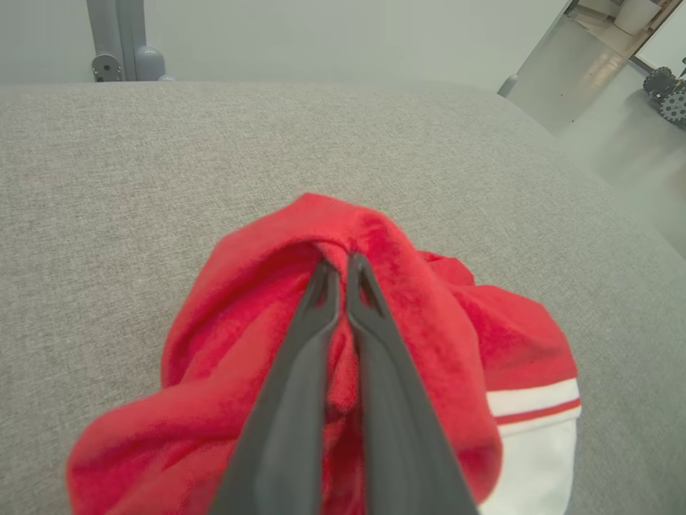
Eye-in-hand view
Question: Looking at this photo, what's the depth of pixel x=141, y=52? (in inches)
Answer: 19.4 inches or so.

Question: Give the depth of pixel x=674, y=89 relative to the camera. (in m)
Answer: 2.427 metres from the camera.

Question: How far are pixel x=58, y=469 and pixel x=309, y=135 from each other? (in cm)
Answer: About 25.0 centimetres apart.

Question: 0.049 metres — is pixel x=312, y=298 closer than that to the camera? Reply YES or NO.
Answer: NO.

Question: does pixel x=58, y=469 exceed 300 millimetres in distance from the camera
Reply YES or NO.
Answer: NO.

